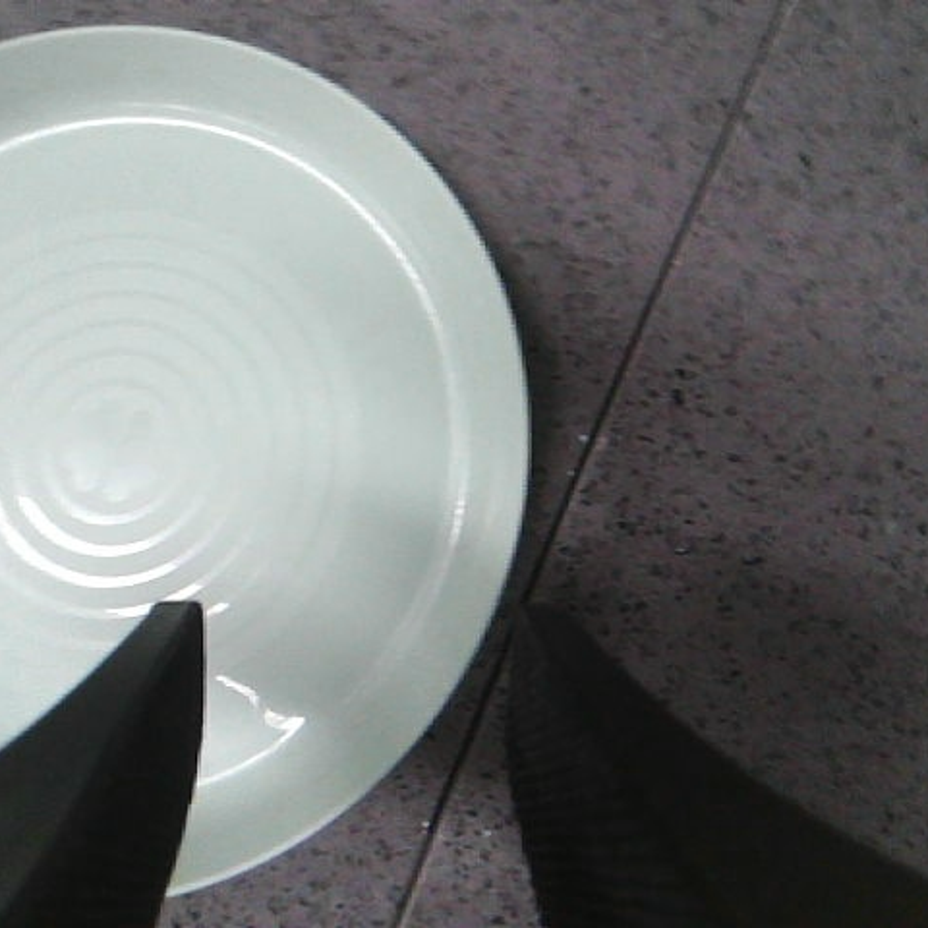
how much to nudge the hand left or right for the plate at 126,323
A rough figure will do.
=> left: 0.05 m
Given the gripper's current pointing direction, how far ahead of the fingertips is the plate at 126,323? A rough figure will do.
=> 0.11 m
